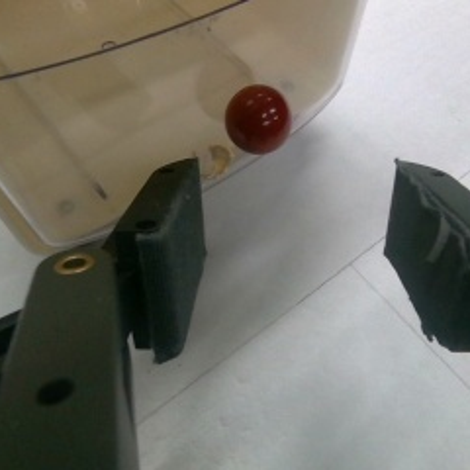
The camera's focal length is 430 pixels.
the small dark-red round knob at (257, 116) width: 0.6 inches
